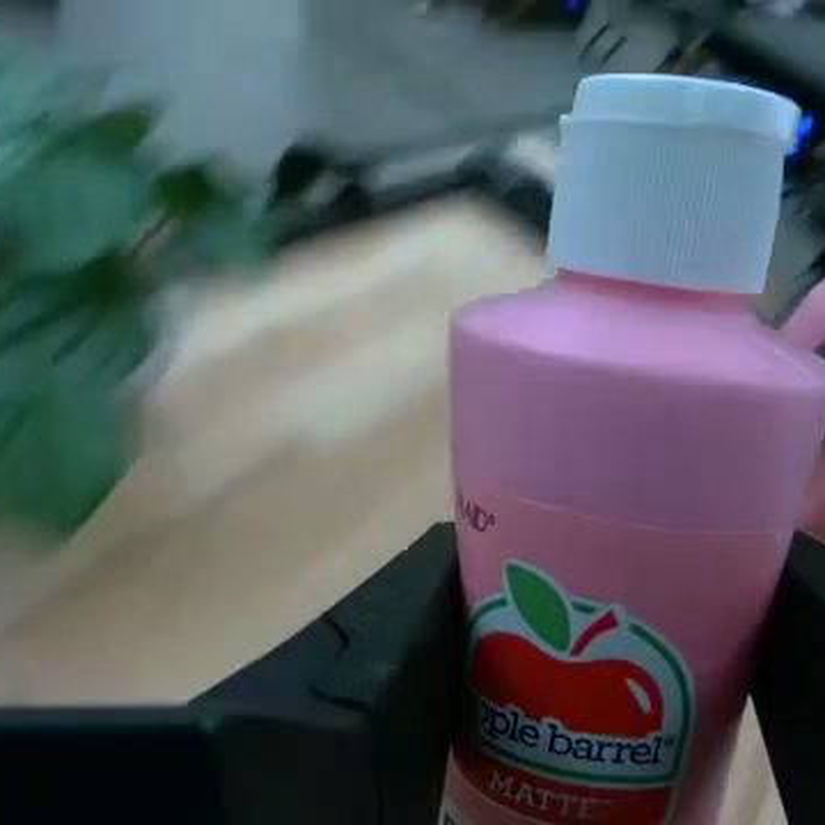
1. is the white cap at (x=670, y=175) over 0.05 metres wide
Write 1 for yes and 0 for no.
0
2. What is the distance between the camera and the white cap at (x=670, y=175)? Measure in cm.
7.6
